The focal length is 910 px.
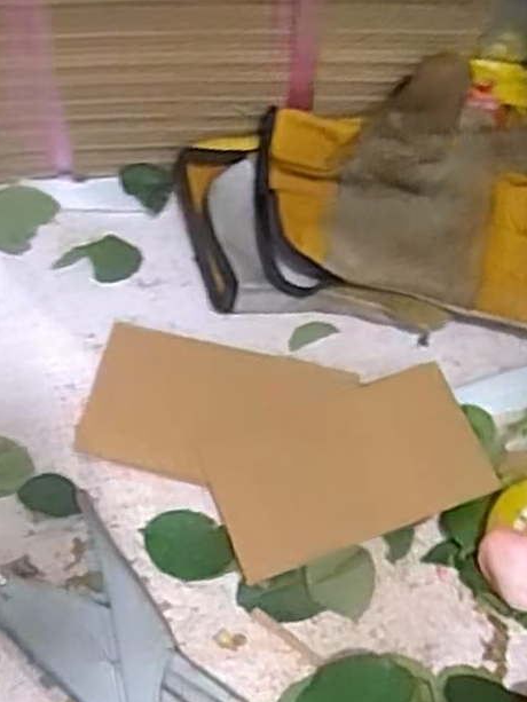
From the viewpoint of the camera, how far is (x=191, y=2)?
17.88 inches

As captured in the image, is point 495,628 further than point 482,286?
No

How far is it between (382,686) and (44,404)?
0.231 m

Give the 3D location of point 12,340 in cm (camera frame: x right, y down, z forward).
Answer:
(-14.1, -0.5, 51.8)

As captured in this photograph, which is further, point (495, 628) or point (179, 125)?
point (179, 125)

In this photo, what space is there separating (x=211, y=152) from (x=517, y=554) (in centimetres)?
27.7

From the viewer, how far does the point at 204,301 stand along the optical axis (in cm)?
53.0

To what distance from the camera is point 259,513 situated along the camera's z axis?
0.469m

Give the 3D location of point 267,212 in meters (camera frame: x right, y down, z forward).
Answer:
(0.002, -0.075, 0.506)

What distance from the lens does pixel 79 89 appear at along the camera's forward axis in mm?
500

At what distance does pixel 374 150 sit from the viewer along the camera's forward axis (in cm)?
48.7

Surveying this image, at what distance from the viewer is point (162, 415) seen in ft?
1.626

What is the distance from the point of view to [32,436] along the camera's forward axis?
490 millimetres

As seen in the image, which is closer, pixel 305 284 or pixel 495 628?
pixel 495 628

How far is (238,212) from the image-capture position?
0.519m

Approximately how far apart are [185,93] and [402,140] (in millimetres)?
121

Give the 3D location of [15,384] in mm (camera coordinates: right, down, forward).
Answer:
(-136, 19, 505)

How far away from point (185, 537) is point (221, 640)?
0.056 meters

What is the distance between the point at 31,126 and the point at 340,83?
0.173 metres

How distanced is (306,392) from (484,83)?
0.746 ft

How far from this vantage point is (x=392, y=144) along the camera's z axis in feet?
1.583
